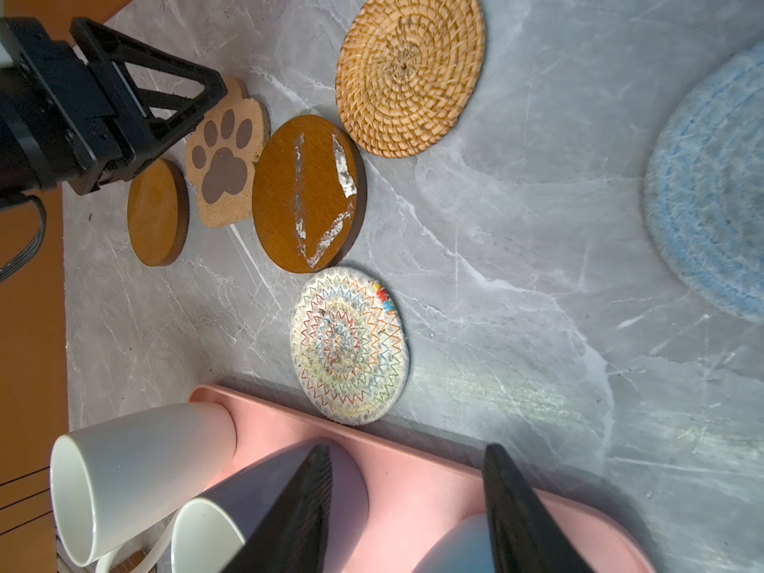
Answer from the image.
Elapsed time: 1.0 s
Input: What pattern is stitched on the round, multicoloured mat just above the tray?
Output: It has rings of colourful zigzag stitching.
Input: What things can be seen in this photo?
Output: Several round coasters or mats, a paw-print coaster, some cups, a pink tray, and black gripper parts are on or above a grey marbled surface.
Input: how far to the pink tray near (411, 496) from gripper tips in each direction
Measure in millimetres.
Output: right by 1, then down by 127, then forward by 66
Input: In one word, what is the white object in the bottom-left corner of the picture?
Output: Cup
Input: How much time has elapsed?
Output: 1.0 s
